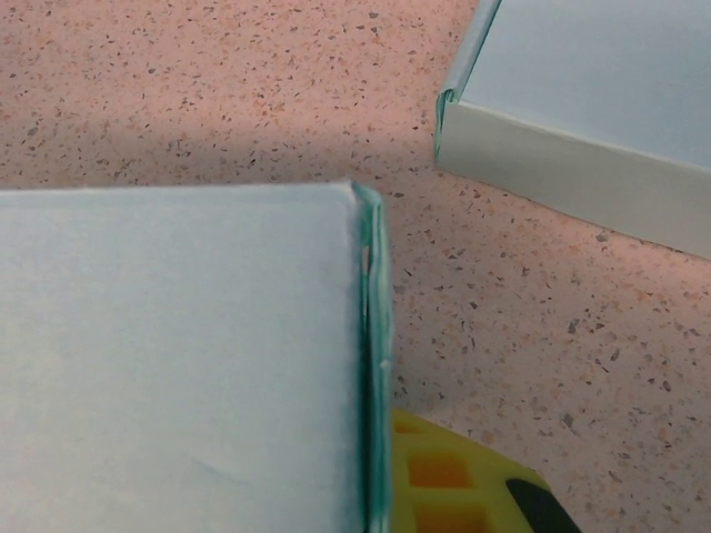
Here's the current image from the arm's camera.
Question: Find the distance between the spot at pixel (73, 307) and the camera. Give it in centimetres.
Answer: 6.0

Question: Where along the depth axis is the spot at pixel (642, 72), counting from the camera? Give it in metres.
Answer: 0.134

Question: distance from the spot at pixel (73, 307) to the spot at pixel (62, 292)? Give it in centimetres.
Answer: 0.3

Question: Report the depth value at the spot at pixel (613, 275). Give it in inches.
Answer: 6.2

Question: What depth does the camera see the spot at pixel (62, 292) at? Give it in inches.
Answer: 2.4

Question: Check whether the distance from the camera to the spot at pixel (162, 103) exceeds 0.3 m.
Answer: no

